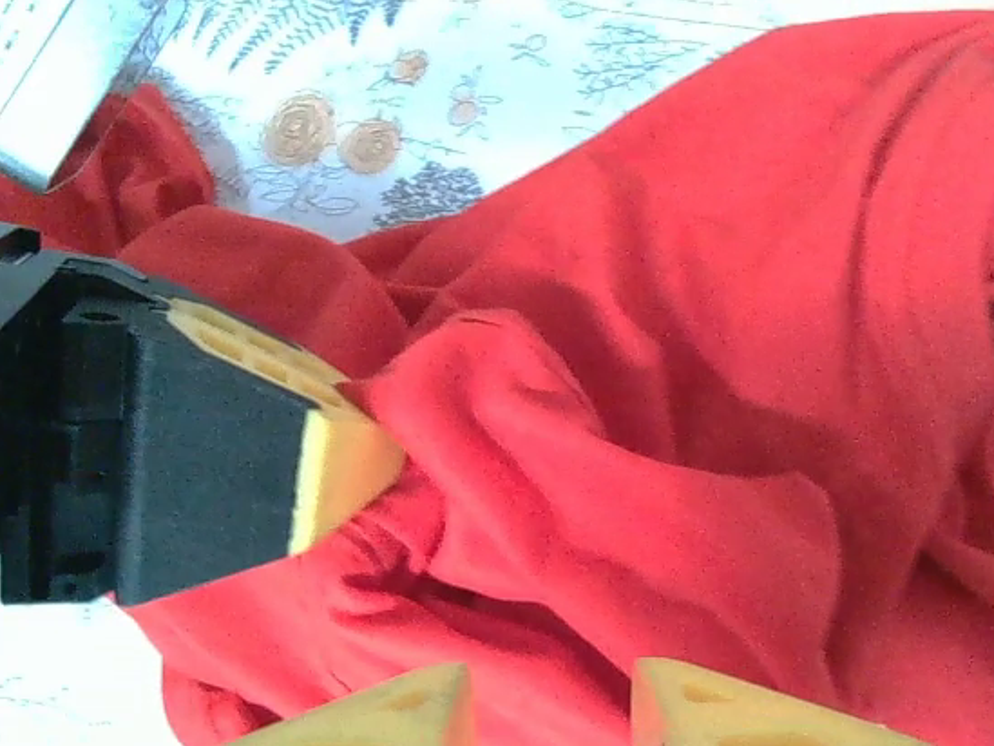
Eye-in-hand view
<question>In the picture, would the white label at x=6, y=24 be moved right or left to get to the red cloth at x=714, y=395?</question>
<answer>right</answer>
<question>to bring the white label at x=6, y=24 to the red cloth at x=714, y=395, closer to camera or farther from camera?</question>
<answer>farther</answer>
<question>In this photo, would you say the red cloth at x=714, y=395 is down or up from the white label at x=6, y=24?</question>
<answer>down</answer>
